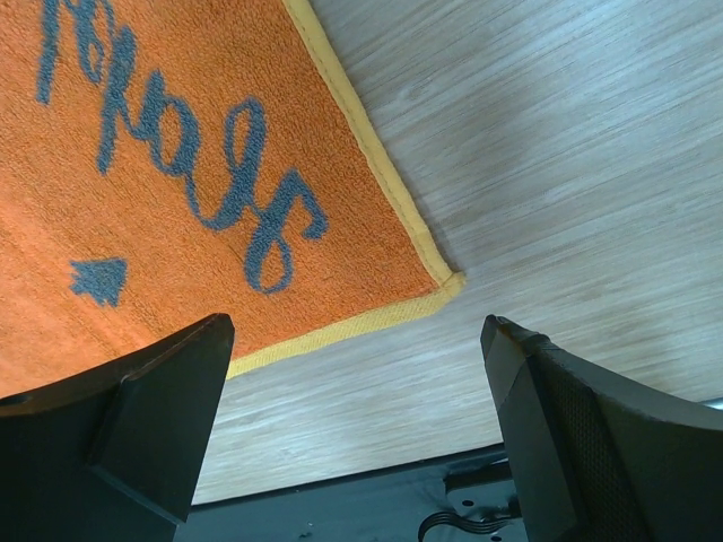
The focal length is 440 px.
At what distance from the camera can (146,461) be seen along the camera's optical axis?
0.303 feet

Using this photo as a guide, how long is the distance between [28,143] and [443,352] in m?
0.183

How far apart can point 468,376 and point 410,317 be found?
0.042 metres

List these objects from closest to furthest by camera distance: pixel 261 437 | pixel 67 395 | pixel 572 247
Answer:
pixel 67 395 < pixel 572 247 < pixel 261 437

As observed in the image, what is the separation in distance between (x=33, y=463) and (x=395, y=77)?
125mm

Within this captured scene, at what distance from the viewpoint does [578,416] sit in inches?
3.36

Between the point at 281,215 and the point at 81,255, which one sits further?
the point at 81,255

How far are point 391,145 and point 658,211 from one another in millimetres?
90

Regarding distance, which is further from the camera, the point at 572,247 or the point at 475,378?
the point at 475,378

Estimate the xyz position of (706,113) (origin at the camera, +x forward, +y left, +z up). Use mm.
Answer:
(126, -98, 45)

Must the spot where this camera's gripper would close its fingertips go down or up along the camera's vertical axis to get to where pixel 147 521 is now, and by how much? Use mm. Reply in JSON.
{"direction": "down", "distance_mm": 36}

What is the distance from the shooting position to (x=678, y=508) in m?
0.061

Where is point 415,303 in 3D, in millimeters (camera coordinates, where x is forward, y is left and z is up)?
(179, -21, -13)

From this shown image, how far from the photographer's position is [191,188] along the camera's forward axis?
16.2 centimetres

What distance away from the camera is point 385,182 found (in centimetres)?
15.1

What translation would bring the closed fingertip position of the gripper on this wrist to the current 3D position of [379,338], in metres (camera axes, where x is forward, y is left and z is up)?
(0.044, -0.010, -0.012)

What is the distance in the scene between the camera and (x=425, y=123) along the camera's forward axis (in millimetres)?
139

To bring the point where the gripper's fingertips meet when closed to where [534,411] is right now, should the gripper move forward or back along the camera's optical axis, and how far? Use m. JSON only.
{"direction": "back", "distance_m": 0.042}

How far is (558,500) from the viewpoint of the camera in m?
0.094

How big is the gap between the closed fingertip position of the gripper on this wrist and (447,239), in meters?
0.046

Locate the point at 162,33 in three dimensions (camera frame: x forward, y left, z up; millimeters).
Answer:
(134, 62, 73)

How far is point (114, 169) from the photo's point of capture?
16.4 centimetres

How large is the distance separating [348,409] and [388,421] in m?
0.021

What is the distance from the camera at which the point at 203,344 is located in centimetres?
12.4

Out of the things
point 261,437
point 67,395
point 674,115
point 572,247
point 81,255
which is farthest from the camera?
point 261,437

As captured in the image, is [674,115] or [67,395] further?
[674,115]

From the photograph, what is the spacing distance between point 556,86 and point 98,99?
5.81 inches
